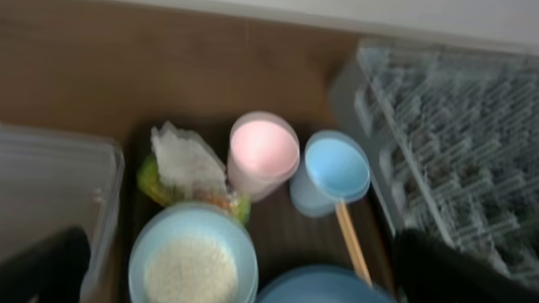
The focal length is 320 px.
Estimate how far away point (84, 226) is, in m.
0.343
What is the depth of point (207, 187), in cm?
36.2
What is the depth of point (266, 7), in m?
0.602
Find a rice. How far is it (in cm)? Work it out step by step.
Location: (192, 271)
Edges: (146, 272), (236, 272)
Span in pixels = 236 - 146 = 90 px
True span ≈ 8.9 cm
Distance = focal length * true span / span in pixels = 320 * 8.9 / 90 = 31.6 cm
